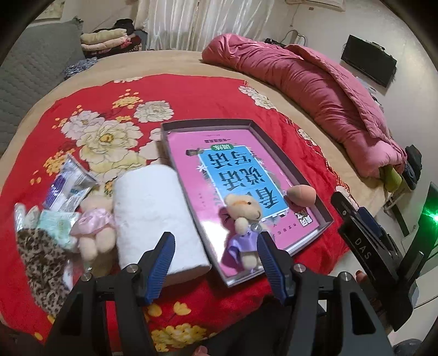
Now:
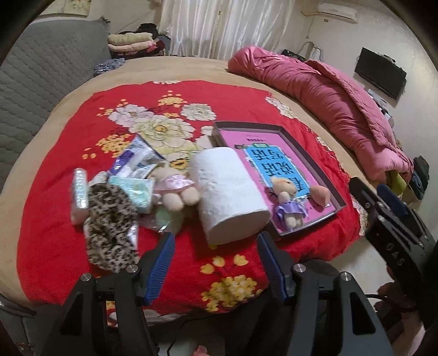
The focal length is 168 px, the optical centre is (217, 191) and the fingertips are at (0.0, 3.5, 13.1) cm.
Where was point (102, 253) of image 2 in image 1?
[39, 299]
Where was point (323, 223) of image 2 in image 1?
[302, 249]
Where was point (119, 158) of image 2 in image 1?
[53, 185]
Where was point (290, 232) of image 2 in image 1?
[241, 281]
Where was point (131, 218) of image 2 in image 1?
[60, 261]
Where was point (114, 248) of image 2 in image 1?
[49, 293]
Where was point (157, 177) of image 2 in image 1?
[81, 211]
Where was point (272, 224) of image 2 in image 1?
[217, 270]
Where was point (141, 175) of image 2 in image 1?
[74, 205]
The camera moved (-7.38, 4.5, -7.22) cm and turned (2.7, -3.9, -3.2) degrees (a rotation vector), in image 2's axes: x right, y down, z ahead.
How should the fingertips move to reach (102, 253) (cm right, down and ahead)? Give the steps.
Match in image 1: (39, 299)
Lens distortion: too large to triangulate
Depth by eye ≈ 15.3 cm
Right of the camera ≈ -13.4 cm
Down from the camera ≈ 7.2 cm
From the fingertips = (right, down, depth) - fingertips = (-13.4, 7.2, 15.3) - (0.0, 3.5, 13.1) = (-13.4, 3.7, 2.2) cm
Between the fingers? no
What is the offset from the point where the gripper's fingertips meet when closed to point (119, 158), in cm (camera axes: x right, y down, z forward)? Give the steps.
Match in image 1: (53, 185)
Lens distortion: too large to triangulate
Depth by eye ≈ 26.2 cm
Right of the camera ≈ -17.6 cm
Down from the camera ≈ -5.9 cm
From the fingertips = (right, down, depth) - fingertips = (-17.6, -5.9, 26.2) - (0.0, 3.5, 13.1) = (-17.6, -9.4, 13.1) cm
Between the fingers? no
